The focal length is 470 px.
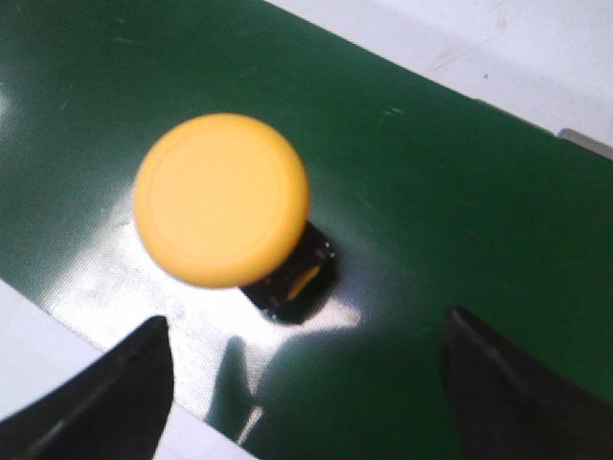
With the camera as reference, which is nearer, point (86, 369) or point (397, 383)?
point (86, 369)

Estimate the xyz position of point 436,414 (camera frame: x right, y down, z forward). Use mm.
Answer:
(43, 64, 155)

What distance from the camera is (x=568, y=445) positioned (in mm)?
64

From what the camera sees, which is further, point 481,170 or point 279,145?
point 481,170

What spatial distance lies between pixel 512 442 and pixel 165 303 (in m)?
0.124

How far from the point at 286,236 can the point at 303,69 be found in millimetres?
112

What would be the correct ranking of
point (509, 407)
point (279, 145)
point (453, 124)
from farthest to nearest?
point (453, 124)
point (279, 145)
point (509, 407)

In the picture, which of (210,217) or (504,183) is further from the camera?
(504,183)

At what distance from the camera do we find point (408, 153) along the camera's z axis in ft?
0.584

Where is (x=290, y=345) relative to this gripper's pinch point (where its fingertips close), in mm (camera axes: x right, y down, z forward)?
(-7, 12, 47)

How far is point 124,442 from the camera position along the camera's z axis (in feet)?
0.285

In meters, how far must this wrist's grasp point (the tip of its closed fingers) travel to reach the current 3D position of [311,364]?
0.048

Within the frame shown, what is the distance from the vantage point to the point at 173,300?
0.170 meters

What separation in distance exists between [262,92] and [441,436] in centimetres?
14.0

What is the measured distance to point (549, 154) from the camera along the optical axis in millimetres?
174

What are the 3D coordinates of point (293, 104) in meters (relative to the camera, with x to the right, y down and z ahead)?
(-0.004, -0.045, 0.187)

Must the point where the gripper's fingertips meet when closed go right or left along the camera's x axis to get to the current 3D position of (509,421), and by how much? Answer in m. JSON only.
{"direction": "right", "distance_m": 0.033}

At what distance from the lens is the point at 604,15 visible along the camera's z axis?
266 millimetres

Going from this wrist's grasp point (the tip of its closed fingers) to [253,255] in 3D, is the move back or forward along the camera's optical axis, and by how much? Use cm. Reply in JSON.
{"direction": "back", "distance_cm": 2.0}

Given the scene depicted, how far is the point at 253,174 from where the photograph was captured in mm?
100

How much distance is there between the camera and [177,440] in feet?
0.746

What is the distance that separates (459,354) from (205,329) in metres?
0.094

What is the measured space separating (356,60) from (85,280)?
133mm

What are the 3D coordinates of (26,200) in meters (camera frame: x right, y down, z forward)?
(-0.107, -0.007, 0.184)

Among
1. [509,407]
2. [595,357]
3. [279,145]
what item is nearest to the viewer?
[509,407]

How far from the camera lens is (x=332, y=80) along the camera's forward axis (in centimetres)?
18.8

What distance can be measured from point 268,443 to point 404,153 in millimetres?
112
